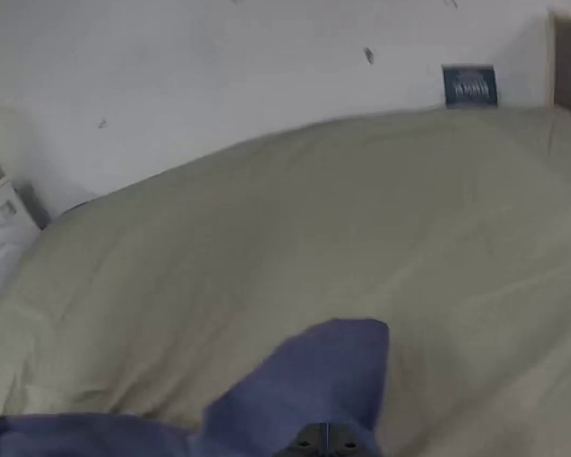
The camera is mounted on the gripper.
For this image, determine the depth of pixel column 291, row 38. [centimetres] 83.4 centimetres.
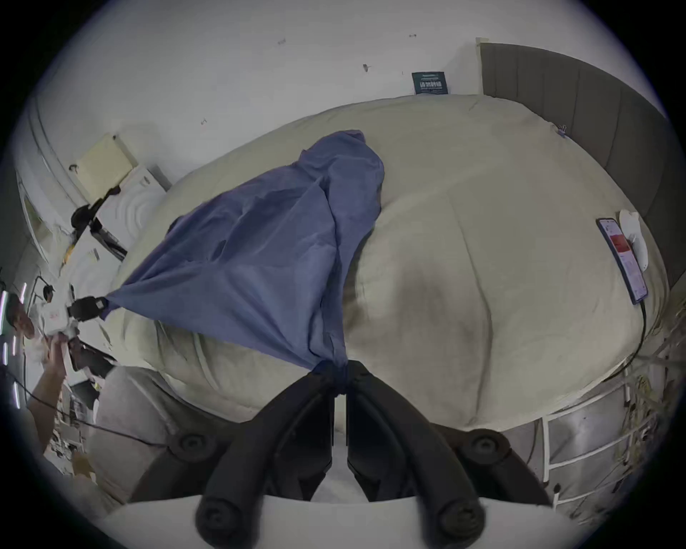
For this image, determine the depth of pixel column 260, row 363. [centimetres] 21.2 centimetres.
